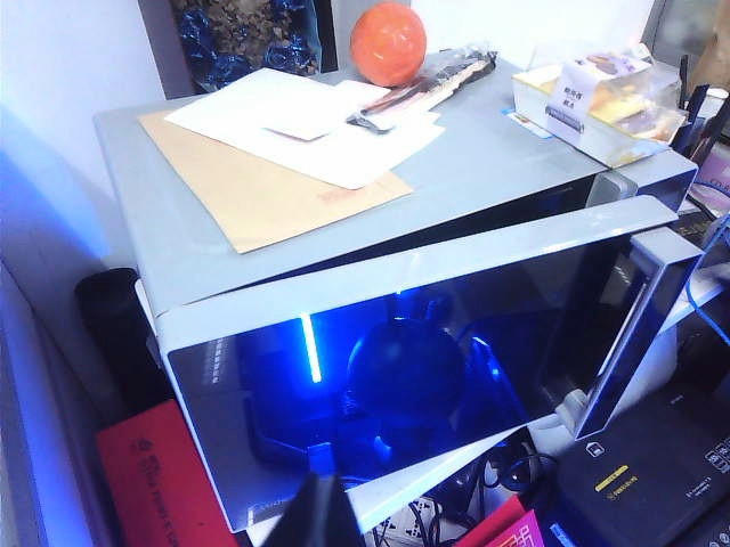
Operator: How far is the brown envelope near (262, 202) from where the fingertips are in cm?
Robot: 30.2 cm
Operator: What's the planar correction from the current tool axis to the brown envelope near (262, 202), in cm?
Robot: left: 7.4 cm, down: 5.6 cm
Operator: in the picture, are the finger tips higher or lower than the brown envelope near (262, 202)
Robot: lower
